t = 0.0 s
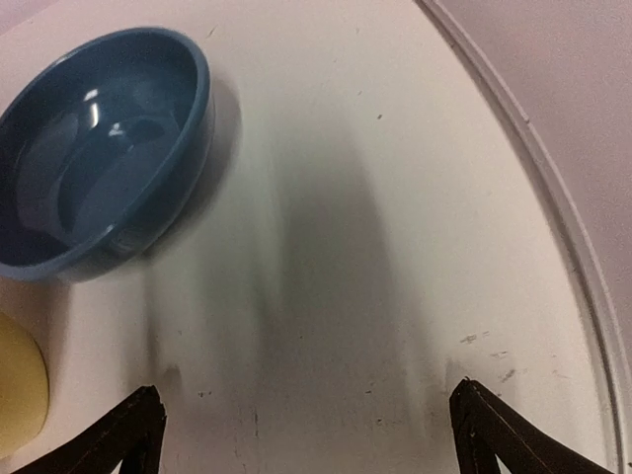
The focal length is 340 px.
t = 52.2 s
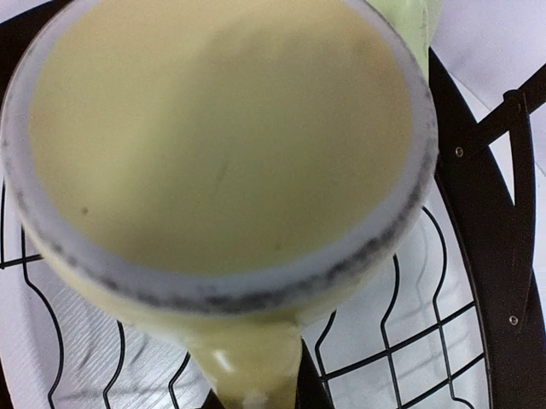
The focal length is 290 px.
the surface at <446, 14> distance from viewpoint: 0.207 m.
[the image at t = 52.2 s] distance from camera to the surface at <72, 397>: 0.106 m.
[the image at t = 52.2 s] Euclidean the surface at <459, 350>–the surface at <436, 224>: 0.077 m.
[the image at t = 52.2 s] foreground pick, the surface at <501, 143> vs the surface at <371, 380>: The surface at <371, 380>.
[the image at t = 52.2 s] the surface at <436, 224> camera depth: 0.152 m.
